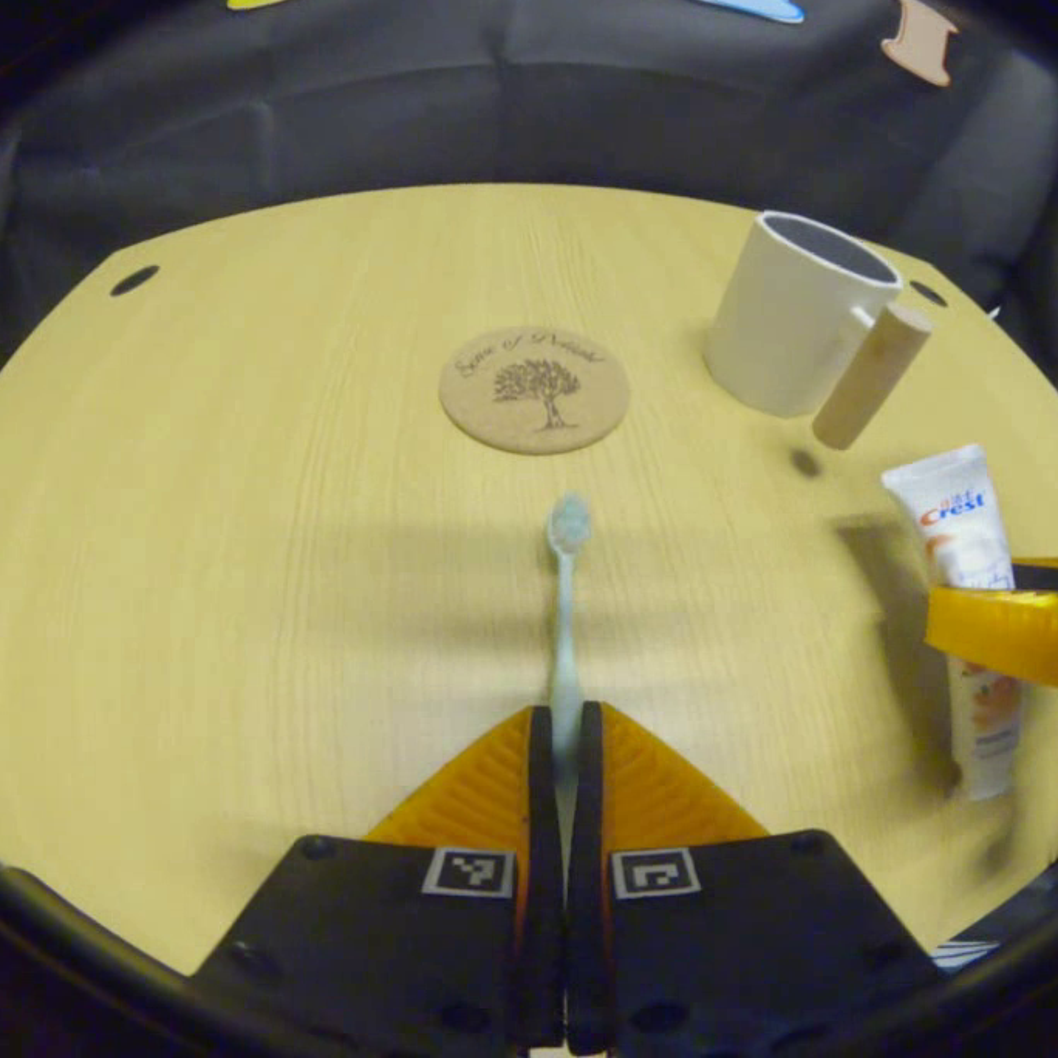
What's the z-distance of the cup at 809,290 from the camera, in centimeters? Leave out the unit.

19.1

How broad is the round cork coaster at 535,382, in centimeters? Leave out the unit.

9.4

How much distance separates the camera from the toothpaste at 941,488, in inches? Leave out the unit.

6.1

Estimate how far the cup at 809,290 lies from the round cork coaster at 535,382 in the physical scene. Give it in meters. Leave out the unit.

0.147

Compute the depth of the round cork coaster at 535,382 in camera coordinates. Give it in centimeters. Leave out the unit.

24.1

